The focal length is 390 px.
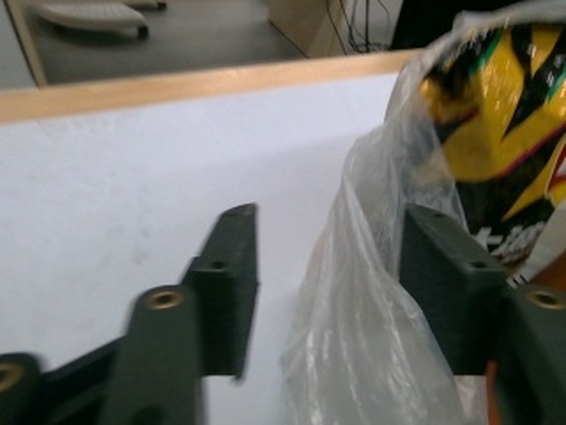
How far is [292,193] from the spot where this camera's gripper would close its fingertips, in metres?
0.219

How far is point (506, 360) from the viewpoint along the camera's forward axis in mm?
67

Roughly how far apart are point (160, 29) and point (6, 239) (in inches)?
69.84

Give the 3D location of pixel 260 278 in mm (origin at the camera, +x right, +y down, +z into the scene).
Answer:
(-15, 46, 270)

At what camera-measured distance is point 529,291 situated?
67 millimetres

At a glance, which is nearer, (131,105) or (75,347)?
(75,347)

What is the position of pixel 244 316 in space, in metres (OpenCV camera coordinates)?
(-0.008, 0.023, 0.084)

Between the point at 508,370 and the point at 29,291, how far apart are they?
0.869ft

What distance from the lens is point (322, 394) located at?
21.2cm

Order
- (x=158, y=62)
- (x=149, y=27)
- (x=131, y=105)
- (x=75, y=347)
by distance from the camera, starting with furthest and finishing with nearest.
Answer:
(x=149, y=27)
(x=158, y=62)
(x=131, y=105)
(x=75, y=347)

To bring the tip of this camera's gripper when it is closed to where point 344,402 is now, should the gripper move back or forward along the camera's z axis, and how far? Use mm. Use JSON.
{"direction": "forward", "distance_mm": 92}

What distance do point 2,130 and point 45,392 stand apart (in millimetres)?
359

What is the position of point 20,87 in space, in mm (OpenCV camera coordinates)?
(-826, -393, 1215)

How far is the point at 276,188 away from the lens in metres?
0.333

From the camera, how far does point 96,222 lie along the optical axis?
0.283 meters

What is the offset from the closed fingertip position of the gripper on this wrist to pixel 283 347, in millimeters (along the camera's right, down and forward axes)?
(-11, 77, 125)

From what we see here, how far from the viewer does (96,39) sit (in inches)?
63.57

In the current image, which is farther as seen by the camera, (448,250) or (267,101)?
(267,101)

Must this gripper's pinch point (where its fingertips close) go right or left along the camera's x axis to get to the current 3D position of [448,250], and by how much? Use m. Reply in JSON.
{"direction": "right", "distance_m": 0.022}

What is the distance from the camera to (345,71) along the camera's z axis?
1.690ft

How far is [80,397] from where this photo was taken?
0.203 ft

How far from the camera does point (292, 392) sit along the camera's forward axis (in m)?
0.220

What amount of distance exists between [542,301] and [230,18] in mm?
2166

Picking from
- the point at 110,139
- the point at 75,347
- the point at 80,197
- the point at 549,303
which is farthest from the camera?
the point at 110,139

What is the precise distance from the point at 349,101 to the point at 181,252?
0.280 meters

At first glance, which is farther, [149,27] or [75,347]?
[149,27]

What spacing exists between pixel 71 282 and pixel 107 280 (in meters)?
0.021
